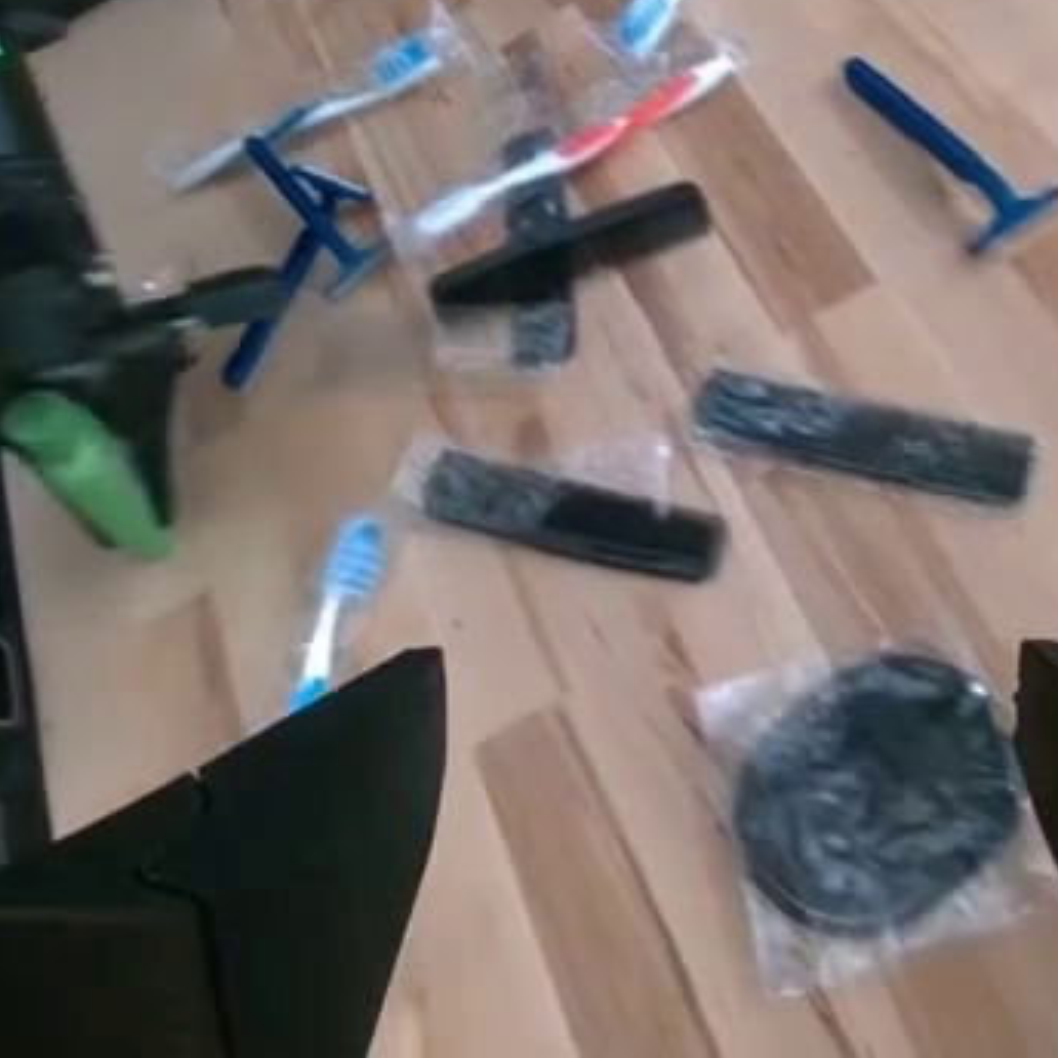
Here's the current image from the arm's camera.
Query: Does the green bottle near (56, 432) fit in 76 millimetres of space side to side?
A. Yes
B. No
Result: A.
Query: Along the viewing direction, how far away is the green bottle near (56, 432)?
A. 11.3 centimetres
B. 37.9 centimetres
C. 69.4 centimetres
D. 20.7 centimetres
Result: B.
